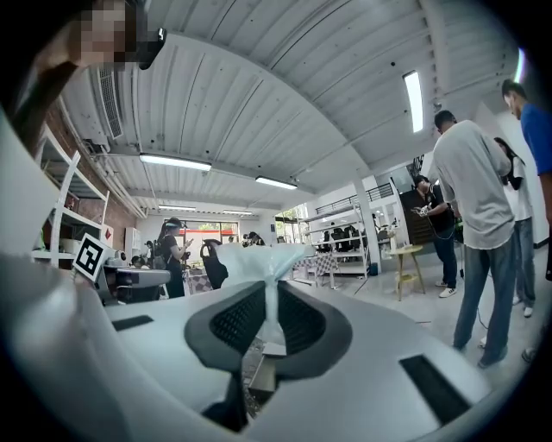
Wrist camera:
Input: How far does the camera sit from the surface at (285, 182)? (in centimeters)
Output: 305 centimetres
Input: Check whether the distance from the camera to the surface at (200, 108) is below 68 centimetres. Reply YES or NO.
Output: NO
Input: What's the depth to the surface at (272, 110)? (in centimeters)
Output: 156 centimetres
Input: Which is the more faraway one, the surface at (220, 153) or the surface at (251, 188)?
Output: the surface at (251, 188)
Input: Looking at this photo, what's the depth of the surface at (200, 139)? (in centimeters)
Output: 184 centimetres
